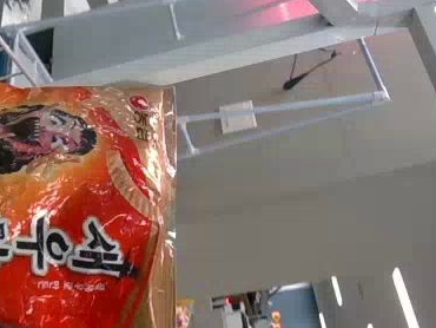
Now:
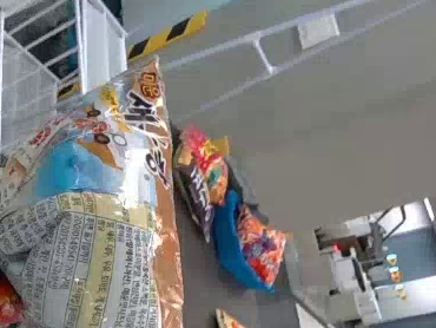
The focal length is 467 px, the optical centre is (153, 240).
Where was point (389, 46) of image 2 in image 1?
[299, 149]
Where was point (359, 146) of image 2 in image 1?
[265, 233]
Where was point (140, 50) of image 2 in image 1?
hidden
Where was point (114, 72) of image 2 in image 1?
hidden
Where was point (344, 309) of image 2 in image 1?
out of view
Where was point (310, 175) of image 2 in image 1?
[218, 252]
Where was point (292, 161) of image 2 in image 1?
[203, 238]
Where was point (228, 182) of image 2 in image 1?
hidden
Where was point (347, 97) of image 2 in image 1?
[259, 189]
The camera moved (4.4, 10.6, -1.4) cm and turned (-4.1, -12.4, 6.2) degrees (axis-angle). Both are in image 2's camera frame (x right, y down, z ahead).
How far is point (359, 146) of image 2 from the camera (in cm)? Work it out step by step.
Same point in image 1: (265, 233)
Lens distortion: small
Corrected for the turn = (265, 233) rotated by (4.1, 12.4, -6.2) degrees = (377, 179)
Shift in y = 179 - 146 = 33 px
Pixels from centre = 179 - 240 = -61 px
Depth = (focal length * move down - pixels from centre * move ahead) / shift = (467 * 10.6 - (-61) * (-1.4)) / 33 = (4950.2 - 85.4) / 33 = 4864.8 / 33 = 147.4 cm
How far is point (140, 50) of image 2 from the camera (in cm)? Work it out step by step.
Same point in image 1: hidden, so can't triangulate
Depth by eye ≈ 192.2 cm
